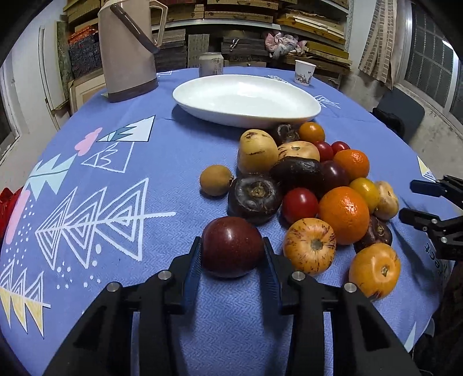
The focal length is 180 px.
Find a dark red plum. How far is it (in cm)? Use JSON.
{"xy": [231, 246], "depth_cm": 9.3}
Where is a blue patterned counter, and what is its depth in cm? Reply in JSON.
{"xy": [121, 162], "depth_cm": 18.7}
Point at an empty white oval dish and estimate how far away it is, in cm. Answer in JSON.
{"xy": [246, 100], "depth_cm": 30.6}
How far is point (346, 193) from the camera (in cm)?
11.5
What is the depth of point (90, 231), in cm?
12.4
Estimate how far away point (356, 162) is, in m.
0.152
